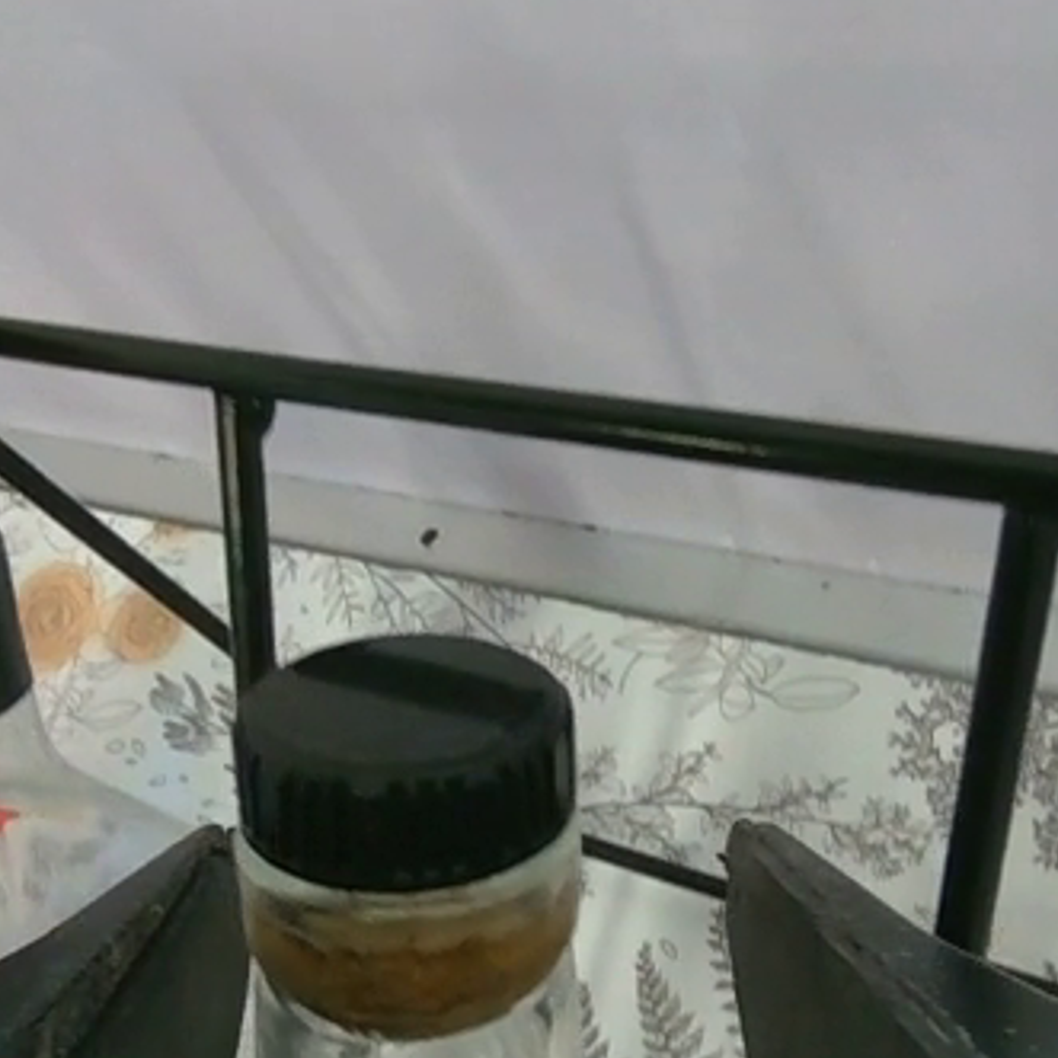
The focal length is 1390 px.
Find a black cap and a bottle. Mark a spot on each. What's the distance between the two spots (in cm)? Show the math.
Black cap: pixel (397, 733), depth ≈ 11.0 cm
Bottle: pixel (362, 848), depth ≈ 10.7 cm
Gap across the image ≈ 0.9 cm
Depth gap = 11.0 − 10.7 = 0.3 cm
Total distance = √(gap across the image² + depth gap²) = √(0.9² + 0.3²) = 0.9 cm
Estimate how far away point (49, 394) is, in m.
0.450
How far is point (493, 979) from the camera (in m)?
0.113
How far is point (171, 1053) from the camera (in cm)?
11.4
